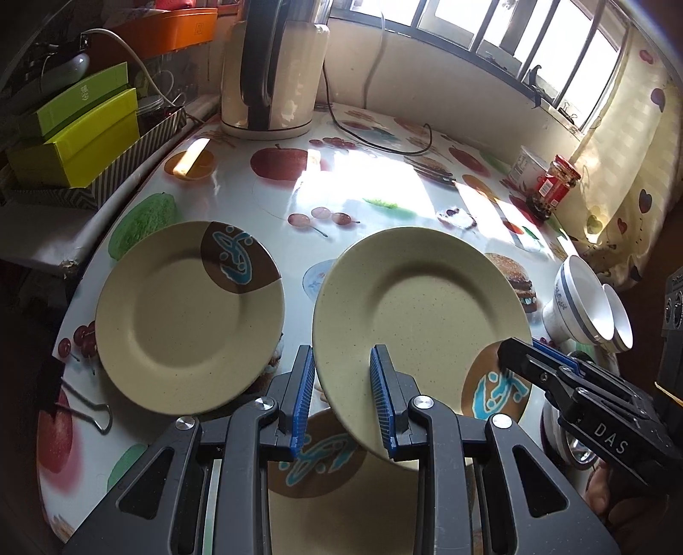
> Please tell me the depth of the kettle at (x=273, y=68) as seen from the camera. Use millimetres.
roughly 228 millimetres
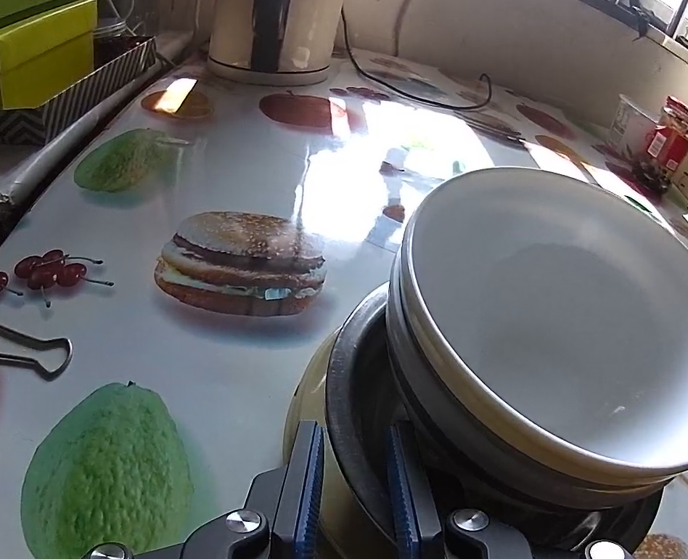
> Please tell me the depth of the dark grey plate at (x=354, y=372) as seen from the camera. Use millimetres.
roughly 129 millimetres
